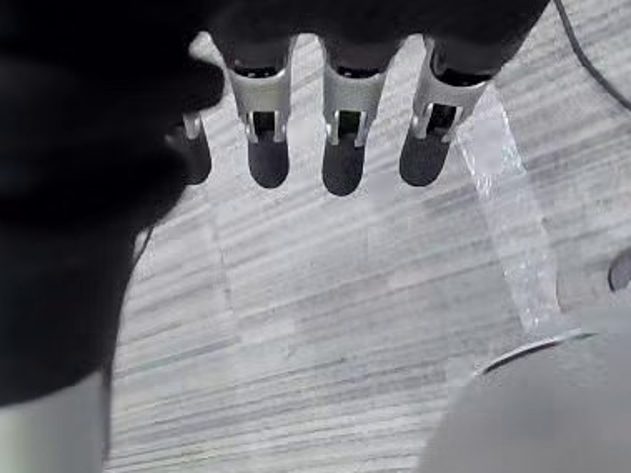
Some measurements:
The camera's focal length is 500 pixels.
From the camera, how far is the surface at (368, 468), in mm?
approximately 659 mm
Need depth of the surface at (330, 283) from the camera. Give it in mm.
approximately 691 mm
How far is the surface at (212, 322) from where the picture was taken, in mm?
approximately 785 mm
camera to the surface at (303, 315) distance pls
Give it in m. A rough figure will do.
approximately 0.71 m
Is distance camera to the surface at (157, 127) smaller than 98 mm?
yes
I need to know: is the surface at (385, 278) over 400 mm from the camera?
yes
